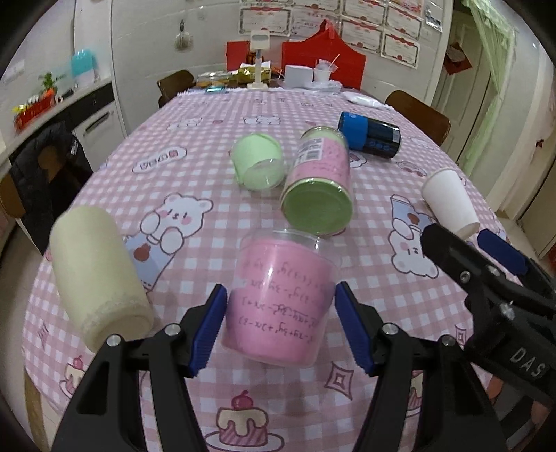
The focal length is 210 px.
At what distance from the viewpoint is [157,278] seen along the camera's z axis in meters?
0.171

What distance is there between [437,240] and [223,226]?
19.0cm

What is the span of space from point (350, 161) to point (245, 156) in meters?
0.188

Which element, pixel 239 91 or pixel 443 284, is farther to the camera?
pixel 239 91

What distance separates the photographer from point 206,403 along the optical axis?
0.360 ft

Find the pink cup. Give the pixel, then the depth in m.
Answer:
(278,299), 0.100 m

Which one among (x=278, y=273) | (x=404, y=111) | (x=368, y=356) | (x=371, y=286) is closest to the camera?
(x=368, y=356)

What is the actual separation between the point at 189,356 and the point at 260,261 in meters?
0.061

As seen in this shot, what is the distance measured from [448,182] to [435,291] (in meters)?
0.149

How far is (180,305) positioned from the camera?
0.158 metres

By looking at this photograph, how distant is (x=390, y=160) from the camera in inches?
13.78

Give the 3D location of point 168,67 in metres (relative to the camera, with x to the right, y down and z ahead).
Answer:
(-0.659, -0.970, 0.847)

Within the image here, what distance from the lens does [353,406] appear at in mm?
113

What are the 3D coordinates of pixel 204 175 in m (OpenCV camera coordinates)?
(-0.102, -0.077, 0.271)

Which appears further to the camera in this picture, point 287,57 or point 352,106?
point 287,57

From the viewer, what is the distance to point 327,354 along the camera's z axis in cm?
14.2

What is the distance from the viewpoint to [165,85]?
22.65 inches

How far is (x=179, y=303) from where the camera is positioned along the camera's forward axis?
0.158 meters
